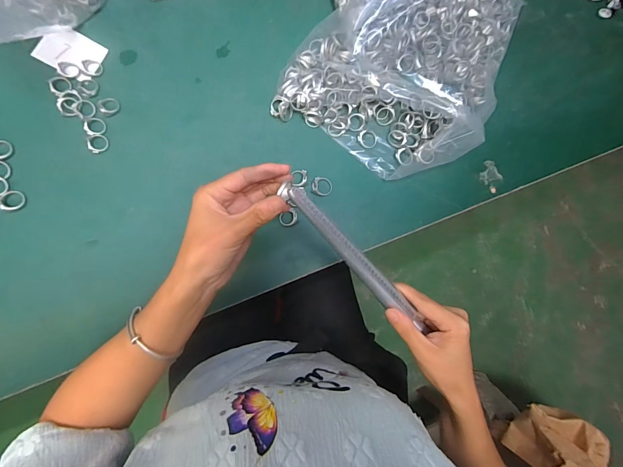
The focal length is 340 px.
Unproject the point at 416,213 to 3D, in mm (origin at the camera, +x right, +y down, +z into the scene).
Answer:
(144, -27, 466)

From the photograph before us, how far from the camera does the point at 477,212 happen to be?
1.228 metres

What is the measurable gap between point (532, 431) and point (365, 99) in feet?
3.102

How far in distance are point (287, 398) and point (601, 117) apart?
62.4 cm

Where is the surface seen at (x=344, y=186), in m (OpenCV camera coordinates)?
(0.044, -0.063, 0.457)

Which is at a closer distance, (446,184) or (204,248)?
(204,248)

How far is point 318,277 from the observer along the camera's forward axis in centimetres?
55.3

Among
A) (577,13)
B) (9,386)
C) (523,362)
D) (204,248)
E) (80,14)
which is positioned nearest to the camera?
(204,248)

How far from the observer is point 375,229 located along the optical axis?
0.457 metres

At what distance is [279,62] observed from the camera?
464 millimetres

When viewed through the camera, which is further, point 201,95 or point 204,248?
point 201,95

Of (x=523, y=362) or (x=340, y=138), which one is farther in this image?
(x=523, y=362)

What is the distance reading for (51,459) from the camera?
0.270 meters

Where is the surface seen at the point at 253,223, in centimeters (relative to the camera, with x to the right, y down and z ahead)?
(-4.8, -0.8, 28.4)

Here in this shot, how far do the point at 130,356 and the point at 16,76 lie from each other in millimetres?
381

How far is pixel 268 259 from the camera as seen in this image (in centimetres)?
43.7

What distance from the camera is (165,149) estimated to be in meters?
0.434

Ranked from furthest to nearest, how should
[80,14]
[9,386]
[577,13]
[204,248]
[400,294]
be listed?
[577,13] → [80,14] → [9,386] → [400,294] → [204,248]

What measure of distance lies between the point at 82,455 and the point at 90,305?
0.180 m

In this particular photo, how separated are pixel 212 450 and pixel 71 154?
37.6cm

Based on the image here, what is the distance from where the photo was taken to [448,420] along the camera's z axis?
0.369 metres

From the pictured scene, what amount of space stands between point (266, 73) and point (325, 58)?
0.082 meters

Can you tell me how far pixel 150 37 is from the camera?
0.450 meters
